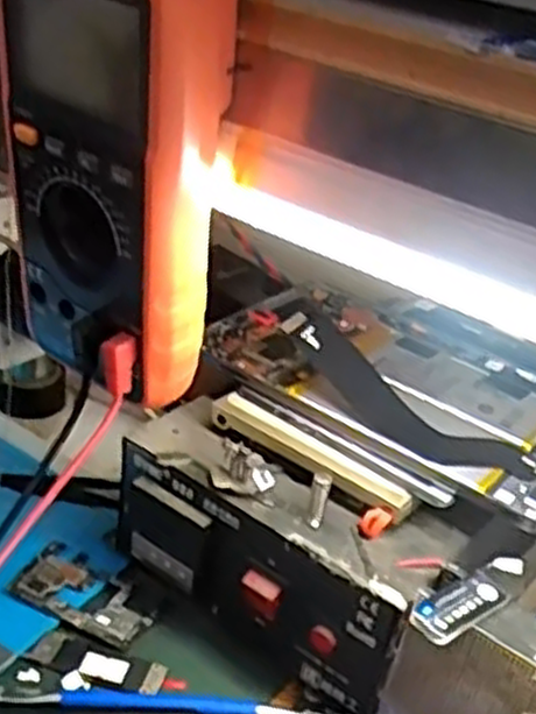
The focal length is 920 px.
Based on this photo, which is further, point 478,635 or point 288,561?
point 288,561

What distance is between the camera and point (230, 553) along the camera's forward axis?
43.0cm

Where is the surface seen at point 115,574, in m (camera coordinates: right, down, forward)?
(-0.081, 0.117, 0.485)

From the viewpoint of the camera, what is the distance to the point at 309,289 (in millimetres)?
555

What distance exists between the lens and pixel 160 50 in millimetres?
302

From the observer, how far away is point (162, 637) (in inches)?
18.34

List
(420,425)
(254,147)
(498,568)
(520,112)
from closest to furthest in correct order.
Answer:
(520,112) < (254,147) < (498,568) < (420,425)

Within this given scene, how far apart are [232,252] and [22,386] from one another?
8.10 inches

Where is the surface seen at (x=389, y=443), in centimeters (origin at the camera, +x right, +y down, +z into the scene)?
(5.8, 4.1, 43.5)

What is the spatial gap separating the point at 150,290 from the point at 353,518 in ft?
0.476

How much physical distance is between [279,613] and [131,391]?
5.12 inches

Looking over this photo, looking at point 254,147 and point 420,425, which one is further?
point 420,425

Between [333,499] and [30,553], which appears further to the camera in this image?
[30,553]

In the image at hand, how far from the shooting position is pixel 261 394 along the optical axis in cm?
46.4

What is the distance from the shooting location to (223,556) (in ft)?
1.418

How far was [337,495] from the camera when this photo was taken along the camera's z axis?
0.427m

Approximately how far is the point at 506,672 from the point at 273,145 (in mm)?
228

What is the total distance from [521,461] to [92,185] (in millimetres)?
232

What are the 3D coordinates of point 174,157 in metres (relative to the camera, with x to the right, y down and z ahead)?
(-0.033, -0.070, 0.330)

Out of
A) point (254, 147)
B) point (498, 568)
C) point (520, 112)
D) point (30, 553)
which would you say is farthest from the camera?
point (30, 553)

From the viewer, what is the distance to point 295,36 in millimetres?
325

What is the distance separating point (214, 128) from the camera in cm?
34.0

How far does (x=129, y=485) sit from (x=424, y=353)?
0.177 m
